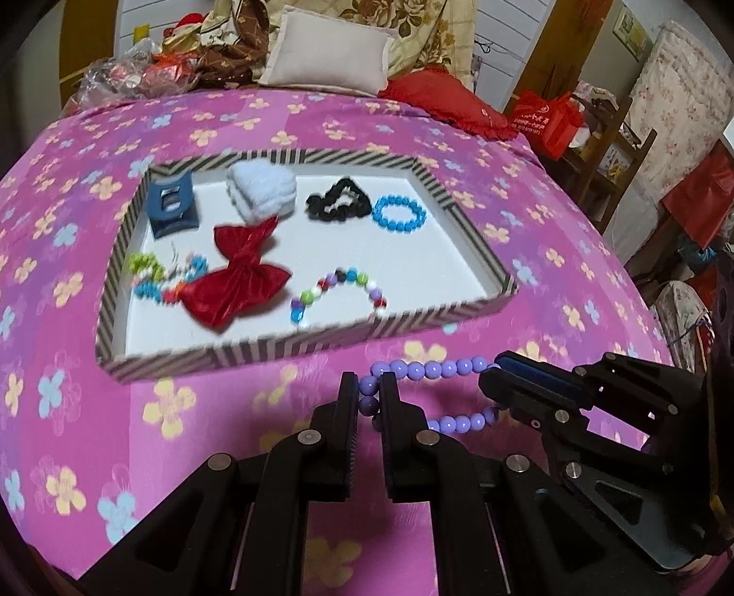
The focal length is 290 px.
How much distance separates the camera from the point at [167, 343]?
about 16.6 cm

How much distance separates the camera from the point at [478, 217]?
about 36.7 cm

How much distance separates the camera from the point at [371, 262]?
about 25.9 cm

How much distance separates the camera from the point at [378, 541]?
about 12.8 cm

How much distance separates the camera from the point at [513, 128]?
about 70.2 cm

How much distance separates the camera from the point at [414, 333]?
about 22.7 cm

